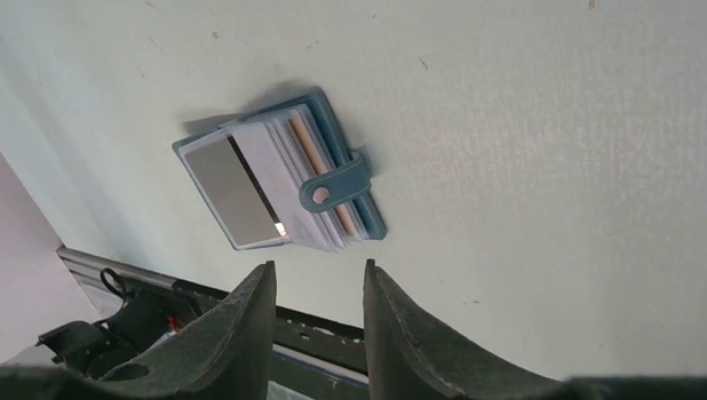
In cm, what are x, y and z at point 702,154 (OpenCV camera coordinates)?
(13.4, -1.7, 19.7)

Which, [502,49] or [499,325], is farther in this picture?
[499,325]

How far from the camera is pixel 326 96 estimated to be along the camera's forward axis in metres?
0.287

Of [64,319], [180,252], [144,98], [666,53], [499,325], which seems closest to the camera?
[666,53]

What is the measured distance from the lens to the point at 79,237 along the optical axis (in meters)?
0.711

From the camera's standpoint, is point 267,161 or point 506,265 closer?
point 506,265

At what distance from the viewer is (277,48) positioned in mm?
287

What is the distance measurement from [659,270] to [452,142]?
0.367ft

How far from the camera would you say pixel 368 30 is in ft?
0.813

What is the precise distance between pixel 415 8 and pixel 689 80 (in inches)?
4.38

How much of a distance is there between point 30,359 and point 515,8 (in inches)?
22.68

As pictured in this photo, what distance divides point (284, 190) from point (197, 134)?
0.351ft

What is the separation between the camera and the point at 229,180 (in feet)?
1.200

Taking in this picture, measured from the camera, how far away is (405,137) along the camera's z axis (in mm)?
272

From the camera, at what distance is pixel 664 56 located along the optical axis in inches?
7.33

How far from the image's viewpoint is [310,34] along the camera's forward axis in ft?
0.883

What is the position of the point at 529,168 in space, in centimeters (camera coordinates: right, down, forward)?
(8.3, -1.5, 24.1)

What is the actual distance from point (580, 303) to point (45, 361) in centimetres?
53.2

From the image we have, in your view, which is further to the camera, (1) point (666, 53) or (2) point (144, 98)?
(2) point (144, 98)

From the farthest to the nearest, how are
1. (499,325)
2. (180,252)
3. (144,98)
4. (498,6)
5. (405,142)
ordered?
1. (180,252)
2. (144,98)
3. (499,325)
4. (405,142)
5. (498,6)

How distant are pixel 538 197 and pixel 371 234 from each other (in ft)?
0.363

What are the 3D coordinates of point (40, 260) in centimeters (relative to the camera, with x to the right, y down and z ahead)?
(-52.6, 10.0, 79.0)

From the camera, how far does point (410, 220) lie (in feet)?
1.000
